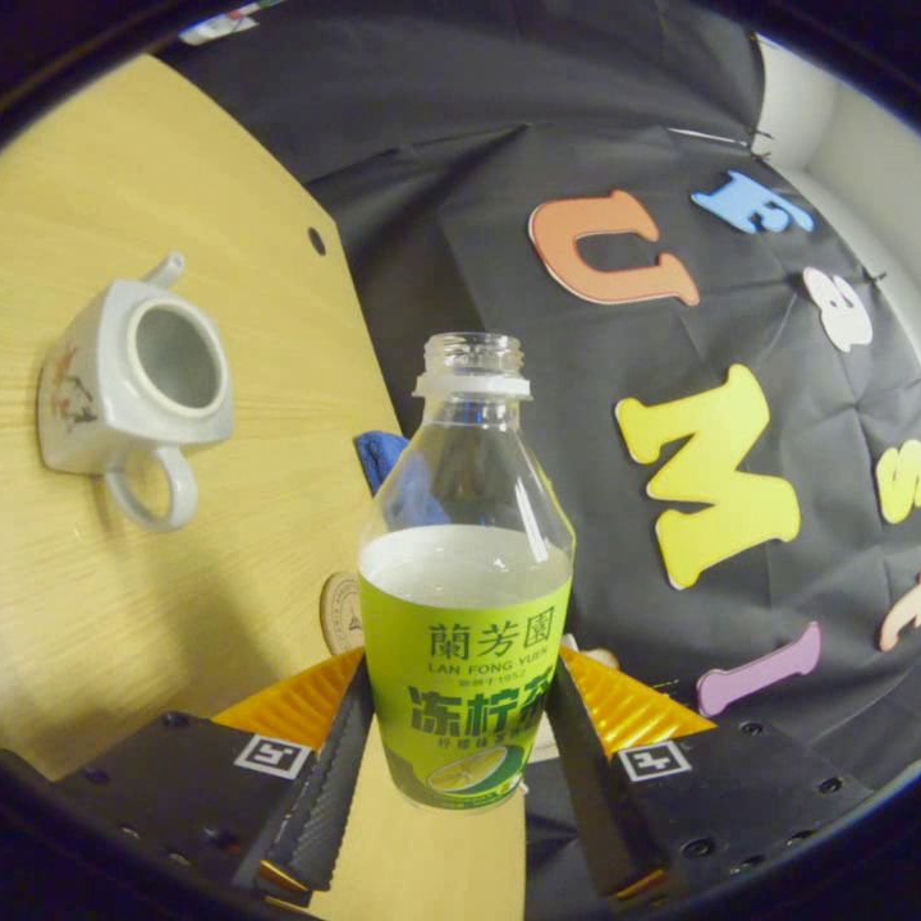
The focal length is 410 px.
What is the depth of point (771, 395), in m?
0.625
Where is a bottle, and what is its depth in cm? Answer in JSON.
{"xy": [467, 532], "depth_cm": 9.4}
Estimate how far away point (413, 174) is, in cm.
67.7
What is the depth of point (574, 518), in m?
0.630
